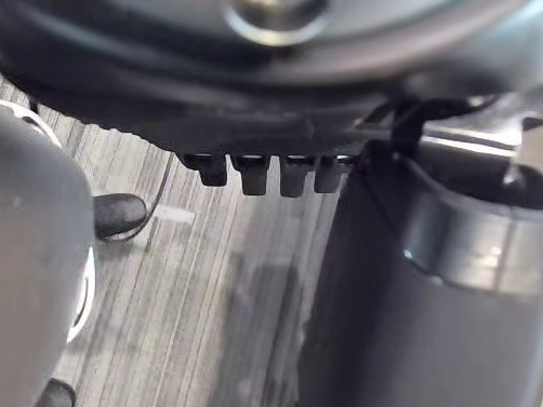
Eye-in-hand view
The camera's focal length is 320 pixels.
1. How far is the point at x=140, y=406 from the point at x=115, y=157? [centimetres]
44.9 centimeters
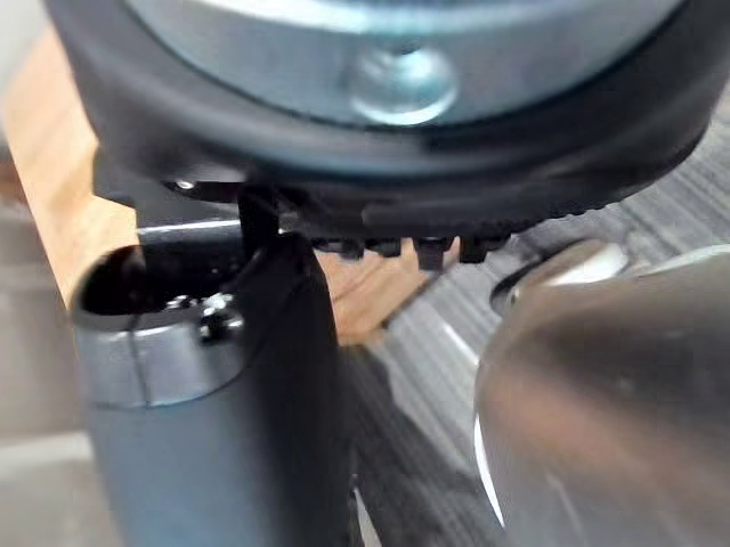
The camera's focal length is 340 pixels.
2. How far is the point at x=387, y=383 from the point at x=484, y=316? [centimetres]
22.9 centimeters
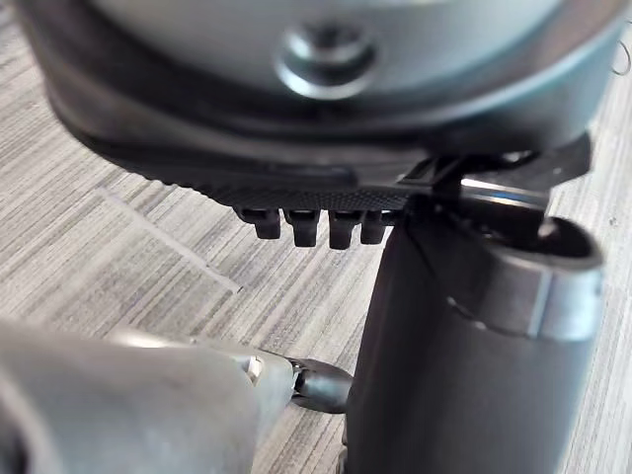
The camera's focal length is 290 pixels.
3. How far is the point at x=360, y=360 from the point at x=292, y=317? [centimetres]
49.3 centimeters
